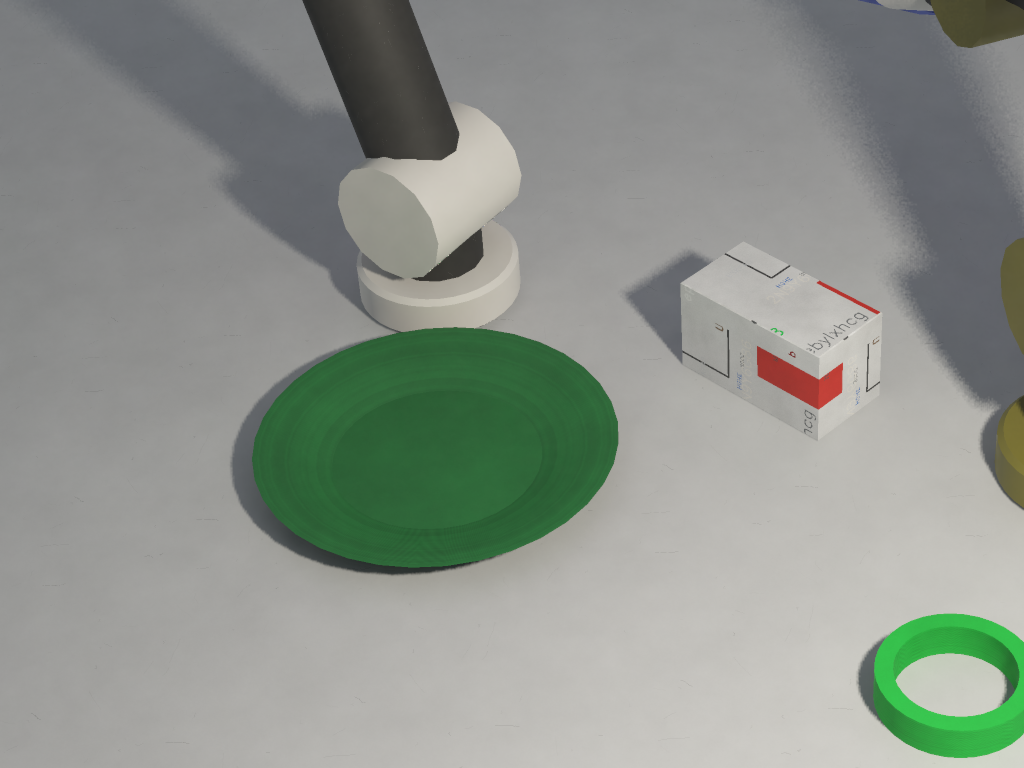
How far from the plate at (435, 447) is the spot at (143, 424)? No need to be exact. Reply in plain English. Answer: I get 0.2 m.
4 m — is the spot at (888, 730) closer than that to the camera? Answer: Yes.
depth of the spot at (390, 196)
No need to be exact. Reply in plain English. Answer: The camera is 1.7 m from the spot at (390, 196).
How far are the box at (781, 339) and the spot at (483, 456) from each other? No need to be exact. Reply in plain English. Answer: Somewhere around 0.2 m.
What's the range from the camera to the plate at (435, 447)? No need to be exact. Reply in plain English. Answer: 1.7 m.
How far does the box at (781, 339) lie from the point of view of this shot? No need to be exact. Reply in plain English. Answer: Maybe 1.7 m.
Work out how far the spot at (291, 515) is from the camera's viewpoint. No need to be exact. Reply in plain English. Answer: Somewhere near 1.6 m.
